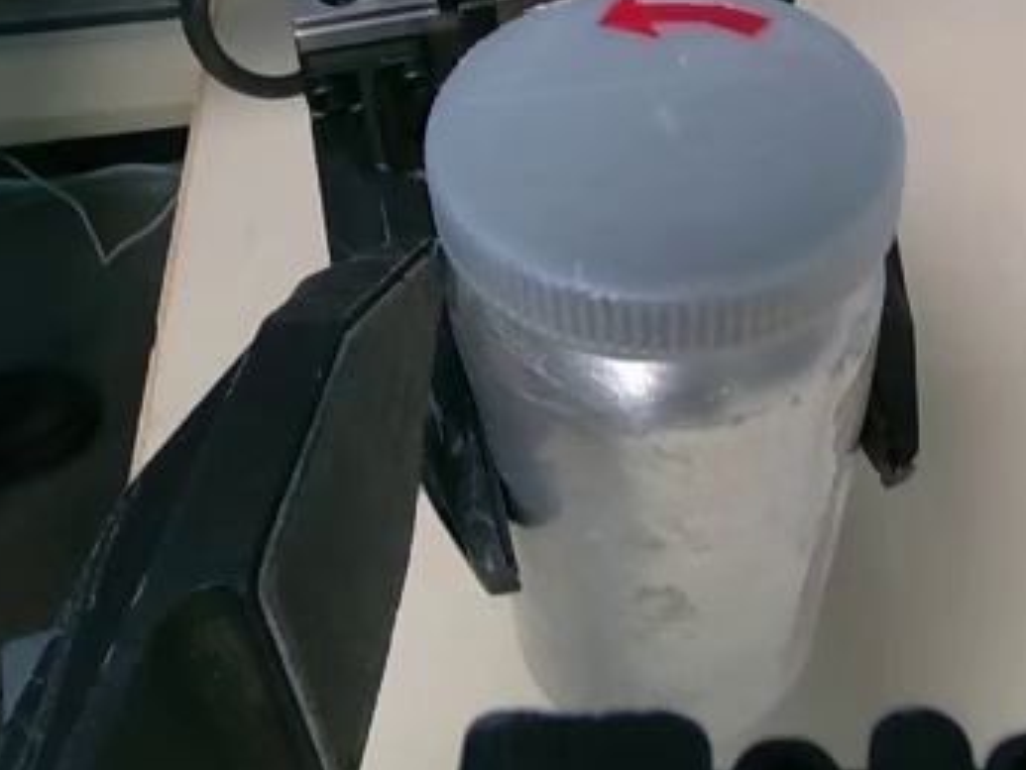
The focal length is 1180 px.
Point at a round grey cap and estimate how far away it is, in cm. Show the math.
Position in the image: (664, 165)
Endpoints: (426, 169), (902, 169)
Size in the image = 902 − 426 = 476 px
Physical size ≈ 5.0 cm
Depth = focal length × physical size ÷ size in the image = 1180 × 5.0 ÷ 476 = 12.4 cm
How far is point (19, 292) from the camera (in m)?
1.115
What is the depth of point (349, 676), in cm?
8.9
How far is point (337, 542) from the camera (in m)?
0.088
